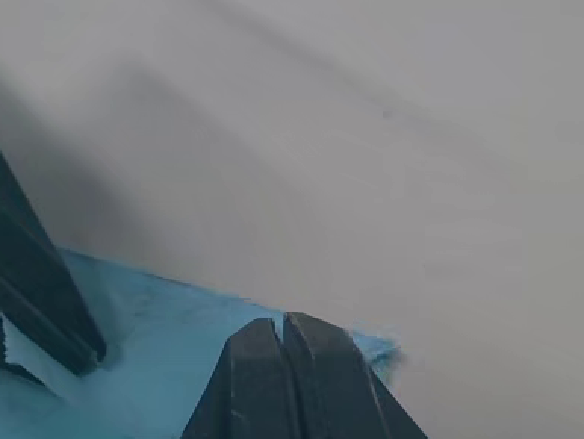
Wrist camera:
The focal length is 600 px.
Question: Estimate how far from the lens the surface at 97,88 is. (Unit: meters) Answer in JSON.
Answer: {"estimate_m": 0.153}

Question: Work out how far the surface at 232,382 is from the camera's viewpoint. (Unit: meters) Answer in JSON.
Answer: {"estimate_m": 0.070}

Question: Compute the depth of the surface at 153,336 in camera coordinates. (Unit: meters) Answer in JSON.
Answer: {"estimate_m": 0.103}

Question: Compute the depth of the surface at 8,193 in camera coordinates. (Unit: meters) Answer in JSON.
Answer: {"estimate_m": 0.090}

